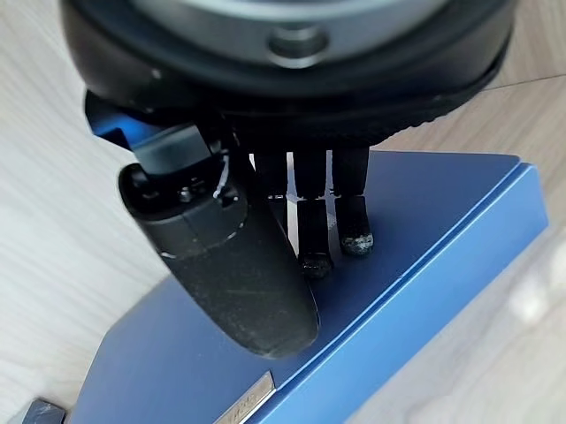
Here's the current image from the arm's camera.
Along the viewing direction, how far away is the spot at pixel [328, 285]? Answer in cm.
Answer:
The spot at pixel [328, 285] sits about 10.7 centimeters away.
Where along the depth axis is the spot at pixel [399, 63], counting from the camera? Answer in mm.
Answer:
Somewhere near 47 millimeters.
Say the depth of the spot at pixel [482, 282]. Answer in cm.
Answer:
About 10.6 centimeters.
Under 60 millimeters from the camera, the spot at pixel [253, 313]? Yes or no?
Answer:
No.
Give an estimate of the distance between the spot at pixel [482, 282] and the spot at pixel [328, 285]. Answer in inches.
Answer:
It's about 2.4 inches.
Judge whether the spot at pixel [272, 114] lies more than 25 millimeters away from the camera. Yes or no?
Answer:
Yes.
